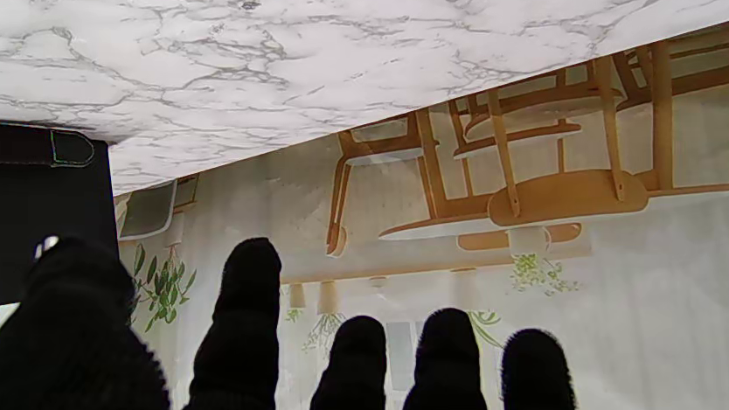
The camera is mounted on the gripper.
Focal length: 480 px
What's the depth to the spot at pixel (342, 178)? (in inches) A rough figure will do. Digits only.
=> 29
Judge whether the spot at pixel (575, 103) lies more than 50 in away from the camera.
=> no
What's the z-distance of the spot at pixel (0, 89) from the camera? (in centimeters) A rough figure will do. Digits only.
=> 30
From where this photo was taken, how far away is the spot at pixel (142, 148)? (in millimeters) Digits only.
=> 507
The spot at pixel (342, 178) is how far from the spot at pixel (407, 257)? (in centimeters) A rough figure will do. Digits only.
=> 16
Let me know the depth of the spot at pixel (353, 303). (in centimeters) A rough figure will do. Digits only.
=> 70
